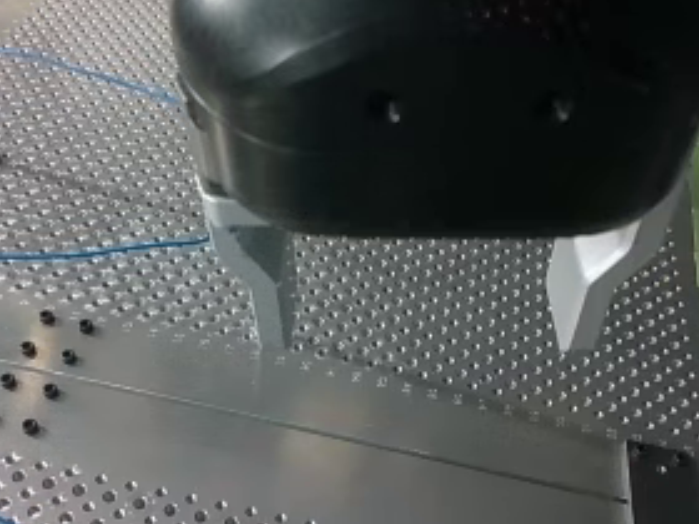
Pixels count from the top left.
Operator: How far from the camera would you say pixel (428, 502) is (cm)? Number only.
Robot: 51.6
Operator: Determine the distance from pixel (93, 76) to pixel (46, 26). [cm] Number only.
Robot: 10.8
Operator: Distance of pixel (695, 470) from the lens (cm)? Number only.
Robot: 55.8
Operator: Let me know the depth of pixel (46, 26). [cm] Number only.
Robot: 84.8
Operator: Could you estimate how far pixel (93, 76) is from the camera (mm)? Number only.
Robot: 796
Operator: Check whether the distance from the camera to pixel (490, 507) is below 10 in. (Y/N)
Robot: N
